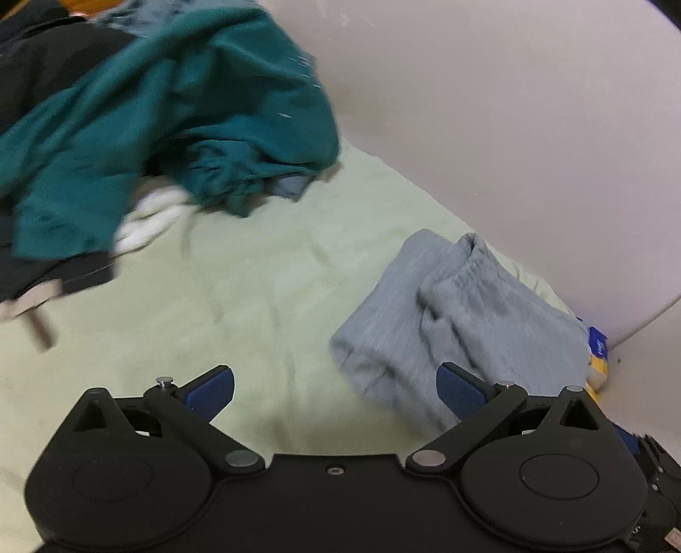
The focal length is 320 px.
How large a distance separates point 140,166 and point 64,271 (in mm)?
167

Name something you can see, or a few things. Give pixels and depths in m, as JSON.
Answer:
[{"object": "pale wall", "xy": [489, 106], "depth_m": 0.437}, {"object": "pale green sheet", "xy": [255, 272], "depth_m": 0.380}, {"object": "teal garment", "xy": [179, 110], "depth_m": 0.317}]

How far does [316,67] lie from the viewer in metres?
0.588

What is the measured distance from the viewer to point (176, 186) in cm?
38.5

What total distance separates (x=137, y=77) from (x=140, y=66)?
1.4cm

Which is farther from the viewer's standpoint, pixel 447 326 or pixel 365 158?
pixel 365 158

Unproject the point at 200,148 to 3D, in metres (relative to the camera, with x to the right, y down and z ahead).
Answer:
(-0.182, -0.197, 0.366)

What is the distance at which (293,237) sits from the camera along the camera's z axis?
428 millimetres

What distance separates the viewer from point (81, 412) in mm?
69

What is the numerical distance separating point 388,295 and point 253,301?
15.4 centimetres

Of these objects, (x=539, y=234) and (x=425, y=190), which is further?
(x=425, y=190)

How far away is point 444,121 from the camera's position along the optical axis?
505 millimetres

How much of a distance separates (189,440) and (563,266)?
666 millimetres

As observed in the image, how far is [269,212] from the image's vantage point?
443mm

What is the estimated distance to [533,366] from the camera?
293 millimetres

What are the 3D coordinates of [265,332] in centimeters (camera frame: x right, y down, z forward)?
(-7.7, 4.1, 33.8)

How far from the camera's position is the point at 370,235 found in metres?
0.469

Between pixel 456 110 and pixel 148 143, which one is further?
pixel 456 110
